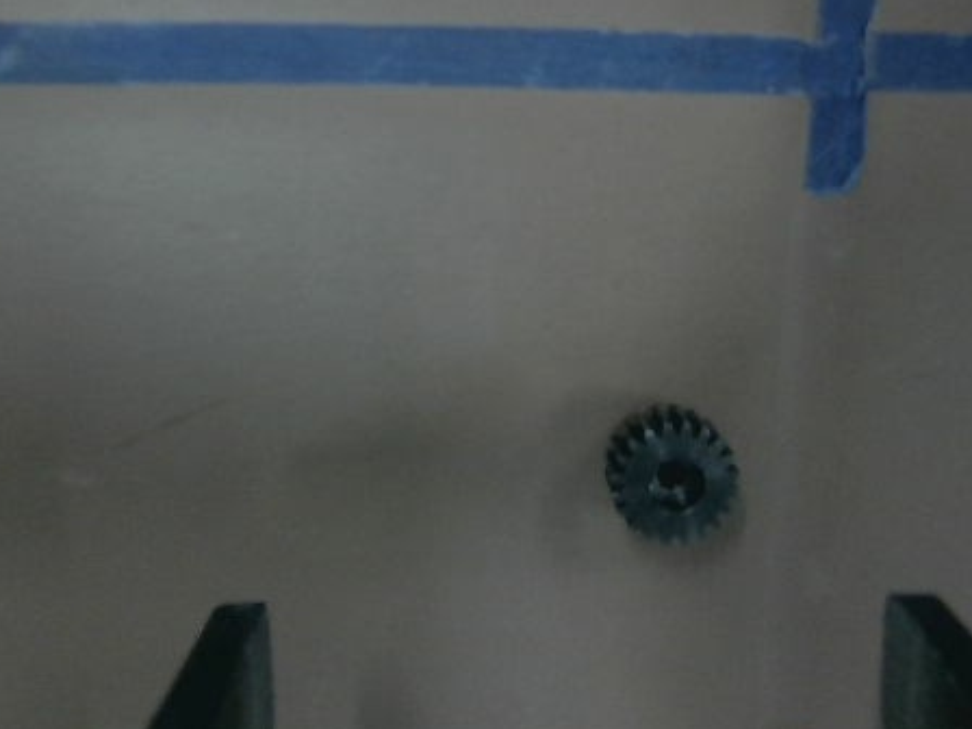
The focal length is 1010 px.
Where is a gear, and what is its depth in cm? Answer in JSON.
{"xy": [671, 471], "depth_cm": 17.3}
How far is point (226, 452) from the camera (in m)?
0.177
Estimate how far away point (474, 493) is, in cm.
18.0
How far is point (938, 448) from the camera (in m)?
0.182
